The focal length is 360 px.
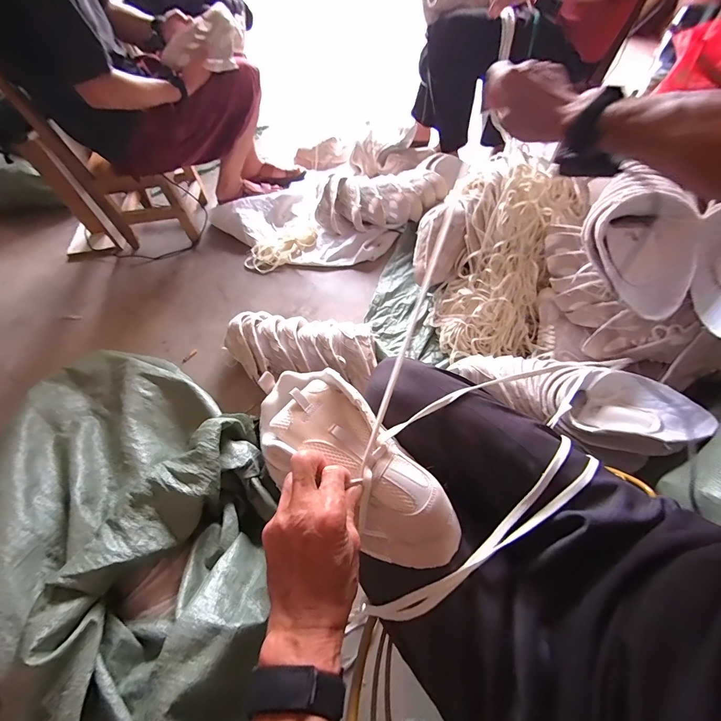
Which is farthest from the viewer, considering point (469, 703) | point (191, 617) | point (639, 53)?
point (639, 53)

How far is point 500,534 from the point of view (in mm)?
361

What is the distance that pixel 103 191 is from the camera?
118.2cm

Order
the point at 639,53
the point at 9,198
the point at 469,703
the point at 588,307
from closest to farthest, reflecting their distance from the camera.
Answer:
the point at 469,703 → the point at 588,307 → the point at 9,198 → the point at 639,53

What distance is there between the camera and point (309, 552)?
0.896ft

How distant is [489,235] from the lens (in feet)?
3.14

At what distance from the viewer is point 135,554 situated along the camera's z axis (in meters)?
0.58

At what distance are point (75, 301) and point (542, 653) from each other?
4.999ft

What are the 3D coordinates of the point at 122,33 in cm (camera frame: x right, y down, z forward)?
(-68.5, -94.2, 102.3)

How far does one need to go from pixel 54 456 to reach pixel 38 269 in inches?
37.74

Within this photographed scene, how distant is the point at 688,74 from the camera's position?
1274mm

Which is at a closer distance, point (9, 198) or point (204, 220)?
point (204, 220)

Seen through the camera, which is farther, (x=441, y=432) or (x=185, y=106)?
(x=185, y=106)

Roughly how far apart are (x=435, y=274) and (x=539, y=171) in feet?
1.28

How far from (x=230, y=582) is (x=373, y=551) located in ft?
1.20

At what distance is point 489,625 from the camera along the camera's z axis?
325 mm

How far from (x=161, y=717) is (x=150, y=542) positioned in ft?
0.77

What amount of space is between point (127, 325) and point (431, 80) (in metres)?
1.36

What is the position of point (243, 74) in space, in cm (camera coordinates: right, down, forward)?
(-35.9, -87.8, 109.2)

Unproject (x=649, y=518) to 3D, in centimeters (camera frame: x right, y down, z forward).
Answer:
(29.4, 16.1, 36.2)

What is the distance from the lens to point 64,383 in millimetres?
844

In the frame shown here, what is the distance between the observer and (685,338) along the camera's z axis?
667 mm

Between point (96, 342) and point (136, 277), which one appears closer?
point (96, 342)
